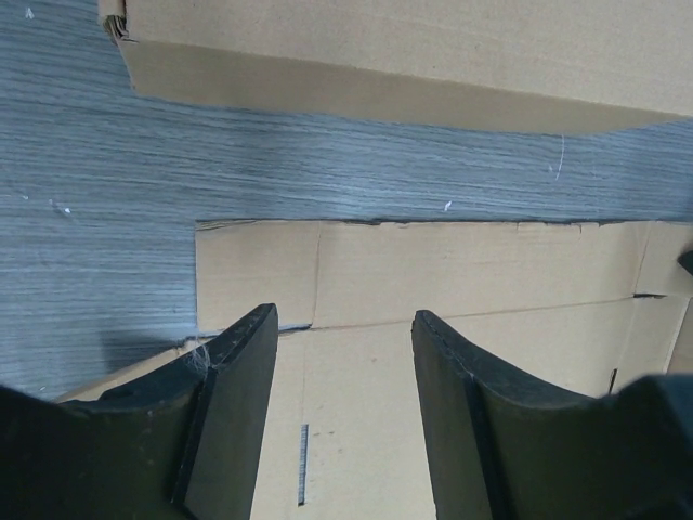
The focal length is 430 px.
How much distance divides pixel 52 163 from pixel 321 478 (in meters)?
0.22

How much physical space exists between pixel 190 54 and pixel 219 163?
6.7 centimetres

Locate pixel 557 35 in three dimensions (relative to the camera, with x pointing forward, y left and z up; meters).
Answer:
(0.162, -0.081, 0.087)

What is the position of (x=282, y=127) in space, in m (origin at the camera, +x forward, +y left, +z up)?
(0.196, 0.030, 0.062)

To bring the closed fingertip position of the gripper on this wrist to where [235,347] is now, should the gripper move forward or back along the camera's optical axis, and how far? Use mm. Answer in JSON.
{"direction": "back", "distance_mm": 46}

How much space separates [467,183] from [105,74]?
7.14 inches

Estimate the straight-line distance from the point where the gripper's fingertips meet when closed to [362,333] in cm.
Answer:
9.6

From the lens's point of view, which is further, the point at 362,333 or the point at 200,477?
the point at 362,333

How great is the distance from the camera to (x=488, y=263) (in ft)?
0.86

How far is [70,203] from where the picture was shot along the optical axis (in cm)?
17.4

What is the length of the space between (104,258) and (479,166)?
19.6 cm

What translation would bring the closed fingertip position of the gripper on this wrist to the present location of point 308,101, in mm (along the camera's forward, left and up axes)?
(27, 14, 84)

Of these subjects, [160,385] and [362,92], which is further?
[362,92]

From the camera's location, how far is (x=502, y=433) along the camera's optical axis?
63 millimetres

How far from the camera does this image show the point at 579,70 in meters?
0.17

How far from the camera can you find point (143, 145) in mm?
177

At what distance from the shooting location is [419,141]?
0.728 ft

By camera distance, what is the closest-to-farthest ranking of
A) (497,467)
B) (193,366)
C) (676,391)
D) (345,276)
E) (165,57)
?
1. (676,391)
2. (497,467)
3. (193,366)
4. (165,57)
5. (345,276)

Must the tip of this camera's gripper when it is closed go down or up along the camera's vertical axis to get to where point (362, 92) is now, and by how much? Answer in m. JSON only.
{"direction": "up", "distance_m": 0.082}

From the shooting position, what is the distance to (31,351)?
0.18 m

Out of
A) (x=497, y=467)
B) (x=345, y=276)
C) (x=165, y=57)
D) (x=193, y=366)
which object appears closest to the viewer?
(x=497, y=467)

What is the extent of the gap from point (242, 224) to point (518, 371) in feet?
0.48

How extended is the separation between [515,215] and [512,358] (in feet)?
0.33

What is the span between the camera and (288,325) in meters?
0.23

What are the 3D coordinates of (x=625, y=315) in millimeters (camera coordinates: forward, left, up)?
(324, -215, -41)

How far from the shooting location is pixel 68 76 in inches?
6.36

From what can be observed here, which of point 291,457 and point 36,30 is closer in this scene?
point 36,30
